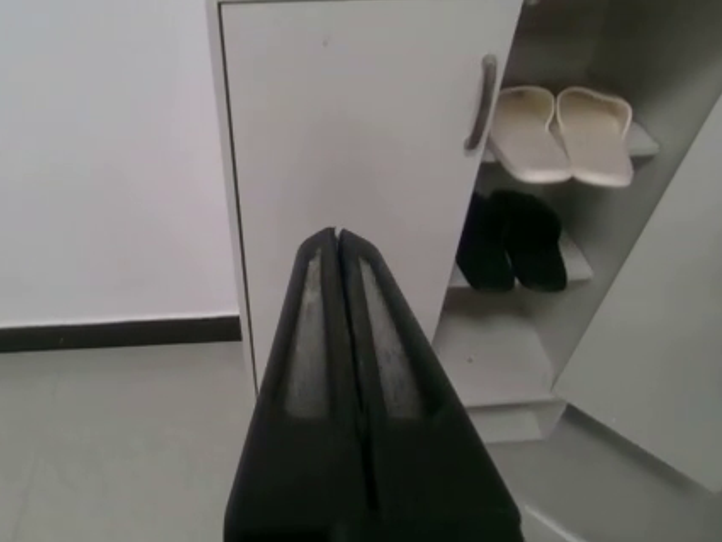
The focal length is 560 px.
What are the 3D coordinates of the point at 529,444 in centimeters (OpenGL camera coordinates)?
(29.3, -30.6, -102.5)

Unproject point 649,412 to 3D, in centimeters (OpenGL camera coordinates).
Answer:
(39.4, -19.4, -81.8)

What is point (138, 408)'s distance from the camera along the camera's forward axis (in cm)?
97.3

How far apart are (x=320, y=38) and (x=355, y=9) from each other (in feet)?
0.113

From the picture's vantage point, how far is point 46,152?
2.487 ft

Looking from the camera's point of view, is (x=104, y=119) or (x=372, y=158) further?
(x=104, y=119)

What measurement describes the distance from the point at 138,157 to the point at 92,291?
0.311 metres

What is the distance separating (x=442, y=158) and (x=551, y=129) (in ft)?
0.618

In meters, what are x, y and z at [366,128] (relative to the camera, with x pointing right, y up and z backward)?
(0.003, 0.129, -0.507)

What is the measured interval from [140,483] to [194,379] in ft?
0.686

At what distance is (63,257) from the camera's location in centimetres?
89.2

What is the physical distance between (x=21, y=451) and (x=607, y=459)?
101.9 cm

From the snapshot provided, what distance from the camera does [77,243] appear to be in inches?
34.53

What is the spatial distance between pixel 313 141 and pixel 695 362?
55.3cm

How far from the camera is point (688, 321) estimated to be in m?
0.710

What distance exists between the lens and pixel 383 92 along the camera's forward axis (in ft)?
1.593

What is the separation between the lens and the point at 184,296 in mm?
999

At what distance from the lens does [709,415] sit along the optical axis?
75.8 centimetres

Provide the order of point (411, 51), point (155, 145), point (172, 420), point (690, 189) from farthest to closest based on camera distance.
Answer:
point (172, 420)
point (155, 145)
point (690, 189)
point (411, 51)

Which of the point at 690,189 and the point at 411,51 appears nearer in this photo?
the point at 411,51

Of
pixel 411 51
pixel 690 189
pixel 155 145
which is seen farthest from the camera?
pixel 155 145

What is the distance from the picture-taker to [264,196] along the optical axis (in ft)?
1.748

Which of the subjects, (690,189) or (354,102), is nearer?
(354,102)
